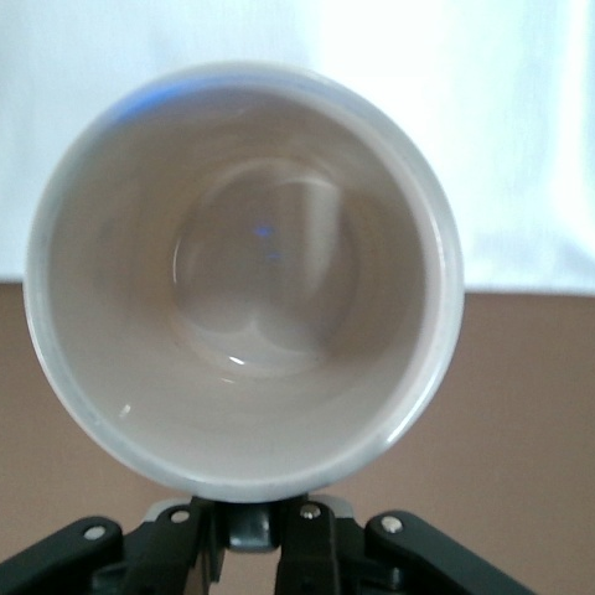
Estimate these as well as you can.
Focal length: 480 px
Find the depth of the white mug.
Around 18.7cm

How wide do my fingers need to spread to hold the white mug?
Around 9.7cm

